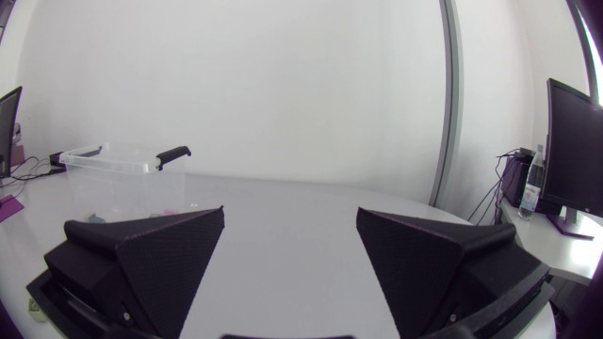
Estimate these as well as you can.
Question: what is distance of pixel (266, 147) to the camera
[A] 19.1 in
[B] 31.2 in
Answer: [B]

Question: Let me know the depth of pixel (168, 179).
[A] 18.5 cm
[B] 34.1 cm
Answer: [B]

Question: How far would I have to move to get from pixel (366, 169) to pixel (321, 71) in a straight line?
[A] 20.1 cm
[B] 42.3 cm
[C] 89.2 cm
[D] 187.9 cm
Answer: [B]

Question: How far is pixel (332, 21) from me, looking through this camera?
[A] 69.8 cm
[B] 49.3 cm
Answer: [A]

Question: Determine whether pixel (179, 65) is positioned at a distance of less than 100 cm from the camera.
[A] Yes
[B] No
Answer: [A]

